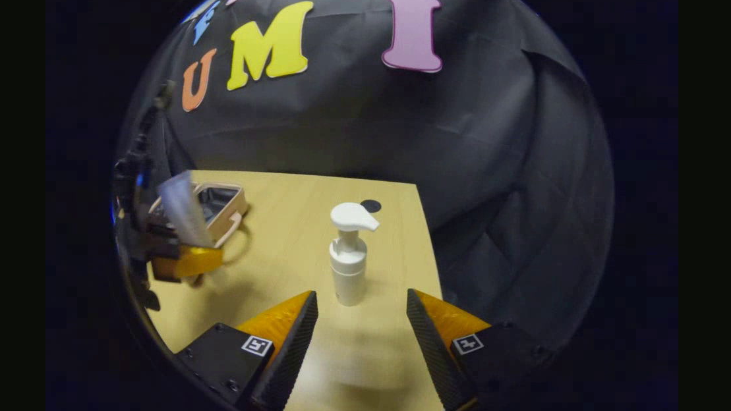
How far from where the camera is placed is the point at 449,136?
618 millimetres

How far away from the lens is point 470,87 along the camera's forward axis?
0.521 meters

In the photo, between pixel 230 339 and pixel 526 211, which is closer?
pixel 230 339

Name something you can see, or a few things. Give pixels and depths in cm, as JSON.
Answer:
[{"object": "white pump bottle", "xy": [349, 256], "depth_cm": 24.4}]

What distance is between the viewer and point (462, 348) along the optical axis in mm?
63

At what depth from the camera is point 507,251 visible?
0.672m

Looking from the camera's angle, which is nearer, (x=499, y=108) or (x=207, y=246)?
(x=207, y=246)

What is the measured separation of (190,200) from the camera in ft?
0.563

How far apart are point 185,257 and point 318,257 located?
268 millimetres

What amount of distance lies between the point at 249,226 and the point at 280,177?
0.273 m

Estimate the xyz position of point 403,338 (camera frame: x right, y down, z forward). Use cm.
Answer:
(6.2, 23.5, 27.5)

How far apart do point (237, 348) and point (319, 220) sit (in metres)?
0.457

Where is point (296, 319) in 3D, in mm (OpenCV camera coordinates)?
(-39, 72, 101)

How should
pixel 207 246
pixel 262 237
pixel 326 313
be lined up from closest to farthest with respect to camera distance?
pixel 207 246 < pixel 326 313 < pixel 262 237

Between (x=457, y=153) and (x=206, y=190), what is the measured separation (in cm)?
79.9

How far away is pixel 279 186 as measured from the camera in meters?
0.645

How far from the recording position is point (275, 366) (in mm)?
56

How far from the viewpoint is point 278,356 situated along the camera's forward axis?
0.208 ft
